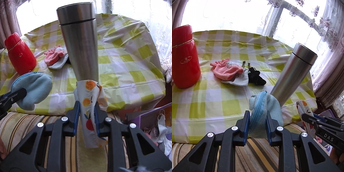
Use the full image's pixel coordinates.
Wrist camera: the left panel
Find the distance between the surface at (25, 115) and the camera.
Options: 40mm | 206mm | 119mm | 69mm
206mm

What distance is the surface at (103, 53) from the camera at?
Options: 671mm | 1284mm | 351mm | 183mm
351mm

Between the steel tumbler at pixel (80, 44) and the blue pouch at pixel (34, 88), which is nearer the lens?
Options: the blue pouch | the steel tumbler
the steel tumbler

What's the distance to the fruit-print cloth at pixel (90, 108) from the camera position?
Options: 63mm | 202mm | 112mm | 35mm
112mm

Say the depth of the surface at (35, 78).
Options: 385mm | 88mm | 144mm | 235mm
144mm

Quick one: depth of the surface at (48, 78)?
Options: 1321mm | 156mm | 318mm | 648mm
156mm

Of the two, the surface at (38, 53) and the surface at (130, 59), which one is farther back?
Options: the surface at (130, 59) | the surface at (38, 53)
the surface at (38, 53)

